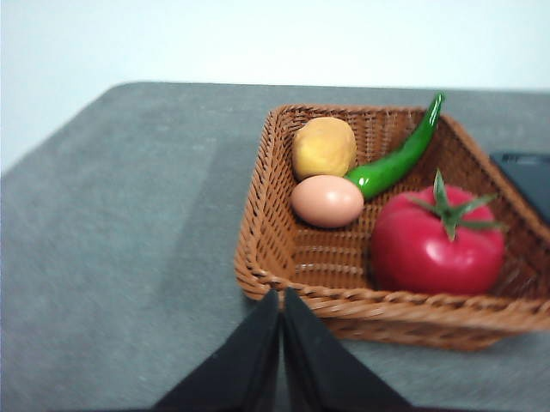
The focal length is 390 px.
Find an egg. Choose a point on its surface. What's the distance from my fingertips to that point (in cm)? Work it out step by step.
Where the fingertips would meet: at (284, 300), depth ~ 12.3 cm
Egg: at (326, 201), depth ~ 30.9 cm
Forward = object depth - fingertip depth = 30.9 - 12.3 = 18.6 cm
Right of the fingertips ~ 3.5 cm
Down from the fingertips ~ -3.4 cm
Distance = sqrt(forward**2 + right**2 + down**2) = sqrt(18.6**2 + 3.5**2 + (-3.4)**2) = 19.2 cm
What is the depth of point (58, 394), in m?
0.215
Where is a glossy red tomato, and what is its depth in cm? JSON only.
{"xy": [436, 246], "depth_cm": 22.2}
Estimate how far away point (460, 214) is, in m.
0.232
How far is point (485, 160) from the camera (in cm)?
33.4
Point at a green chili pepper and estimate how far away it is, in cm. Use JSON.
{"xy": [400, 156], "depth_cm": 38.1}
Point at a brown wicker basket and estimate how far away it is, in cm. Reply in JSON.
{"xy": [284, 250], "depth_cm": 28.6}
